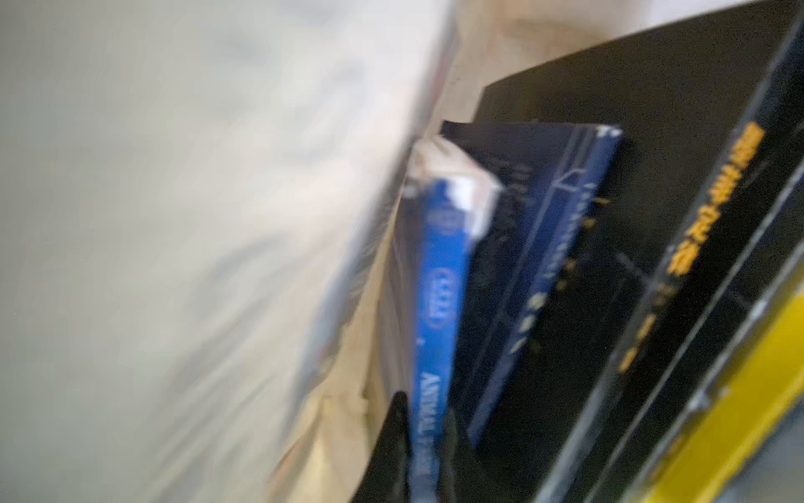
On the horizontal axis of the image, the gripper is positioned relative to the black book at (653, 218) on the left.
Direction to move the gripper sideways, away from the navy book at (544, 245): left.
